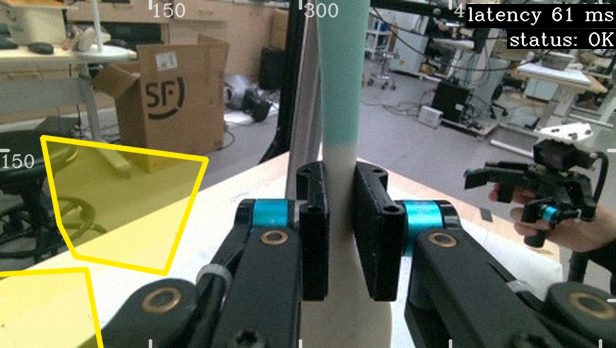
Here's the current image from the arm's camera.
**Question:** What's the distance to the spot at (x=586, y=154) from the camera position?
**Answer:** ~373 mm

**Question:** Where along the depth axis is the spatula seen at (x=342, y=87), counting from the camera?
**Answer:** ~85 mm

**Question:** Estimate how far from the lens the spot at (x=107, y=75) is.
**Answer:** ~1516 mm

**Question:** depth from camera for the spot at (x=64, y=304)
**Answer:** ~349 mm

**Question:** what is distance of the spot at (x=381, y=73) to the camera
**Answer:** ~4735 mm

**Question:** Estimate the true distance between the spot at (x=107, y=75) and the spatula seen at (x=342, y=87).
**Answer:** ~1795 mm

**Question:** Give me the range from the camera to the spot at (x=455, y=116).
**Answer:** ~3135 mm

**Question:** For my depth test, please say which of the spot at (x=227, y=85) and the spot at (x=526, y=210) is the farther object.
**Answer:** The spot at (x=227, y=85)

